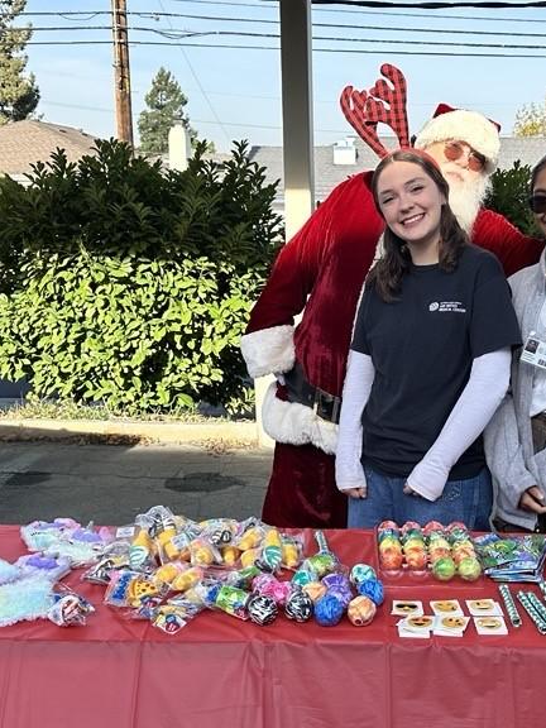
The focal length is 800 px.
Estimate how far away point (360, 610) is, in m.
1.60
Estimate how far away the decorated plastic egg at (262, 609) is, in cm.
160.4
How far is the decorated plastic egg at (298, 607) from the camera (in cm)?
160.6
